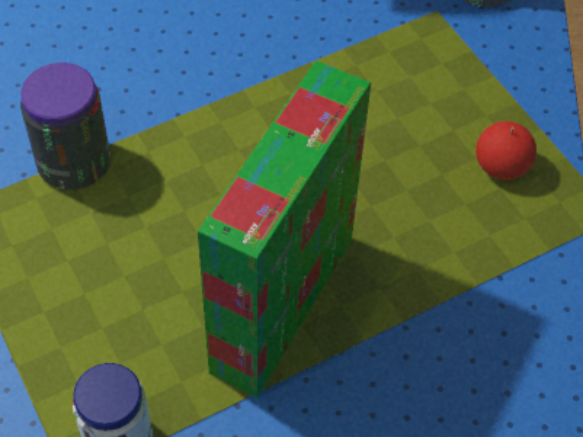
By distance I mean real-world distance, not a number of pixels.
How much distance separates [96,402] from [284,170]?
275 millimetres

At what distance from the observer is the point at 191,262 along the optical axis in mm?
1232

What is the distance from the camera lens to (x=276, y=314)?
1.07 metres

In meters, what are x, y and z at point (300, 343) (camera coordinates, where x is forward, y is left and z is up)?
(1.180, -0.009, -0.130)

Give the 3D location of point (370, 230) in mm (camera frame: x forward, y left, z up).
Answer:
(1261, -87, -13)

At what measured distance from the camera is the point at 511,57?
4.632 feet

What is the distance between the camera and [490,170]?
4.185 ft

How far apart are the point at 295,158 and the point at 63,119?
0.32 m

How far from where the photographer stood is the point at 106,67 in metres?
1.39

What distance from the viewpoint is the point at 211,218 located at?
94.2cm

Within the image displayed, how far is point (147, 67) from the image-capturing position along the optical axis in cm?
139.0

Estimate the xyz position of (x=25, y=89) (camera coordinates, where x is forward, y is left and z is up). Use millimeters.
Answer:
(1193, 286, 139)

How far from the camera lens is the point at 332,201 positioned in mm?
1084

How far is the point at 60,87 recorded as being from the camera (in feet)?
3.92
